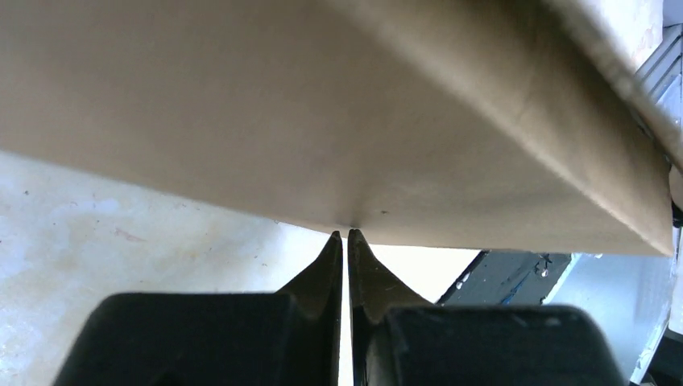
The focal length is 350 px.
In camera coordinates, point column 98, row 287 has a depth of 5 in.
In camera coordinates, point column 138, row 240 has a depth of 6 in.
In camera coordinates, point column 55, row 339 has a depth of 5 in.
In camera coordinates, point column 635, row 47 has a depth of 16 in.
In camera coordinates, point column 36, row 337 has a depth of 5 in.
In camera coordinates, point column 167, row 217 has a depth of 6 in.
